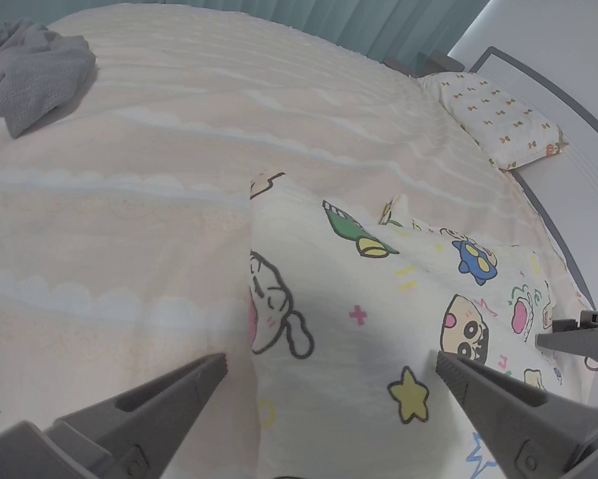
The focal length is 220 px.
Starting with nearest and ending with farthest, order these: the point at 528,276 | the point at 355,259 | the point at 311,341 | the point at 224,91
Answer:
the point at 311,341, the point at 355,259, the point at 528,276, the point at 224,91

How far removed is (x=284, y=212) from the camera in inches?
3.90

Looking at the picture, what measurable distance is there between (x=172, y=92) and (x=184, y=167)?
0.12 metres

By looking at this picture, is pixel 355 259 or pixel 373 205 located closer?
pixel 355 259

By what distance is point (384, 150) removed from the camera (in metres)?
0.25

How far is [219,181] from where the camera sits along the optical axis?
0.480 ft

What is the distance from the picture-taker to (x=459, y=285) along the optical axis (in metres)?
0.13

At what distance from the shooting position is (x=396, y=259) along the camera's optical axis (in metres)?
0.10

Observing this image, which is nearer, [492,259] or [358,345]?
[358,345]

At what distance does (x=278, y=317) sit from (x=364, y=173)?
0.563 feet

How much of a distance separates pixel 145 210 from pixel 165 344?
7.7 cm

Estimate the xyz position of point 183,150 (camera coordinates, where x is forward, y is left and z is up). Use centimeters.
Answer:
(15.2, 8.8, 6.6)

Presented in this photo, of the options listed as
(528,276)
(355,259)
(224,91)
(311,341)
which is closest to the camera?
(311,341)

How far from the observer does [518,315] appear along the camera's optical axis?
4.57 inches

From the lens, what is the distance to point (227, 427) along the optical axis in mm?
73

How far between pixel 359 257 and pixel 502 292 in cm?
13.9

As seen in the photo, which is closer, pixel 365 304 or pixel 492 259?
pixel 365 304

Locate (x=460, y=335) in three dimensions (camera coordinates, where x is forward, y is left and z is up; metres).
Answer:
(0.089, -0.082, -0.050)

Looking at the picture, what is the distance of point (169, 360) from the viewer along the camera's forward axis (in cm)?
8.3

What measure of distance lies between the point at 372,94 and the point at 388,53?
1228mm

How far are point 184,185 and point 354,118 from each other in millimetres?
241

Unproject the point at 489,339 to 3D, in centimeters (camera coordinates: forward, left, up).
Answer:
(9.1, -10.9, -5.8)

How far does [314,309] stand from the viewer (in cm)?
7.7
